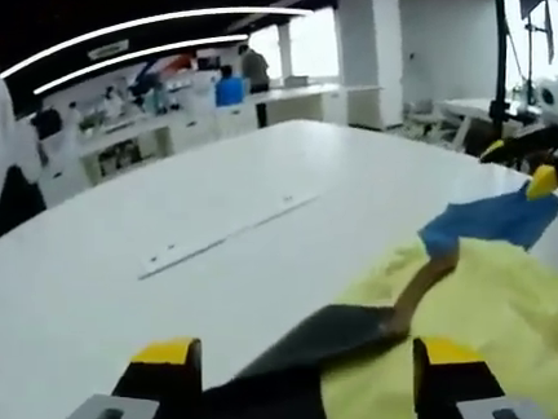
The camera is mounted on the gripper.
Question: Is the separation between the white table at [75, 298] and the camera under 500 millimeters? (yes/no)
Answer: Yes

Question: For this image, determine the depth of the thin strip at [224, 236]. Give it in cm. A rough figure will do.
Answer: 37 centimeters

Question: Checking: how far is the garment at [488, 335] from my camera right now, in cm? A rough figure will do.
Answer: 16 centimeters

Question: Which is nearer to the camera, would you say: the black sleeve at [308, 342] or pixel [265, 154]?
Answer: The black sleeve at [308, 342]

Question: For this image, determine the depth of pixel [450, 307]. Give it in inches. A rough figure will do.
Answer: 8 inches

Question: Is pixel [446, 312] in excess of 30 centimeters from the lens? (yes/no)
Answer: No

